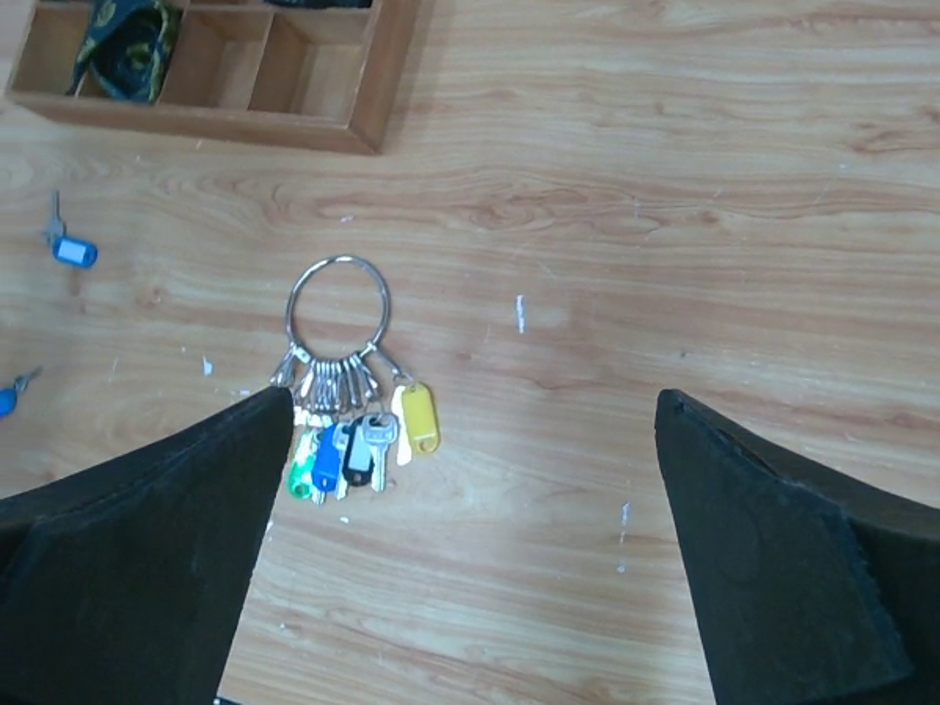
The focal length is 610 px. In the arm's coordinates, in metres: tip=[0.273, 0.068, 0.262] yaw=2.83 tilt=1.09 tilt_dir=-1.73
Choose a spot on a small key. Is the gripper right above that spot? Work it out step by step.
Small key: at (378, 429)
Spot straight below the gripper: (591, 432)
Gap right in the image ~ -0.146 m
Gap up in the image ~ 0.002 m
Image right, in the arm's axes = (cos(yaw), sin(yaw)) = (cos(2.83), sin(2.83)) = (-0.952, 0.307)
Image up, in the arm's axes = (-sin(yaw), cos(yaw)) = (-0.307, -0.952)
Move = gap right * image right + gap up * image up = -0.146 * (-0.952, 0.307) + 0.002 * (-0.307, -0.952) = (0.138, -0.047) m
Target = tip + move = (0.273, 0.068) + (0.138, -0.047) = (0.411, 0.021) m
Distance to move = sqrt(0.138**2 + (-0.047)**2) = 0.146 m
Lined up (within 0.02 m)? 0.146 >= 0.02, so no
